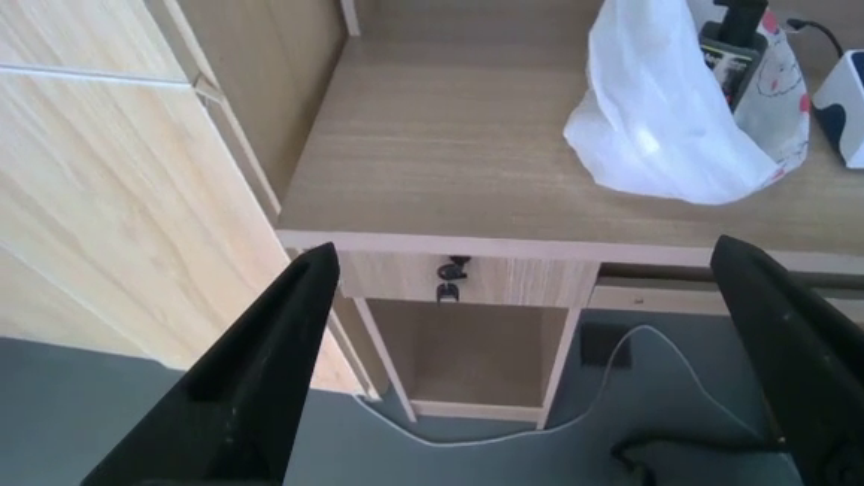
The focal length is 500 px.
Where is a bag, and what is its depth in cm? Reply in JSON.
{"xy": [661, 143], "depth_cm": 42.9}
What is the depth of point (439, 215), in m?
0.462
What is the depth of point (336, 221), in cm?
46.0
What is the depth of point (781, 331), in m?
0.099
